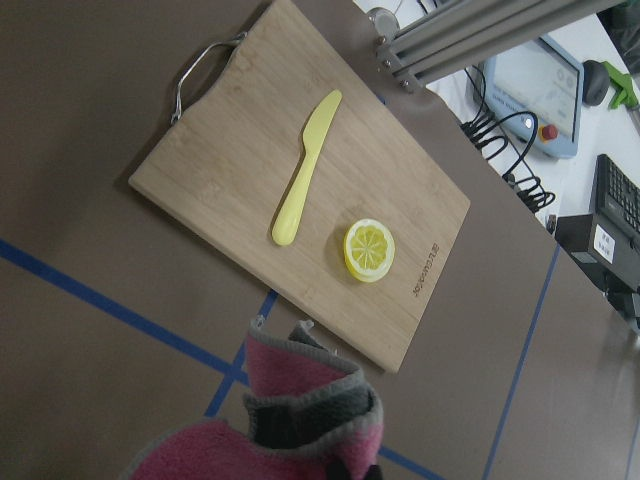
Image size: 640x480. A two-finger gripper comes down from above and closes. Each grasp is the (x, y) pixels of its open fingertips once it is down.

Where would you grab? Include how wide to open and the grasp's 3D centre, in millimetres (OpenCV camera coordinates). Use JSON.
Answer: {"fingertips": [[358, 209], [363, 292]], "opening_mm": 83, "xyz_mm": [41, 8, 470]}

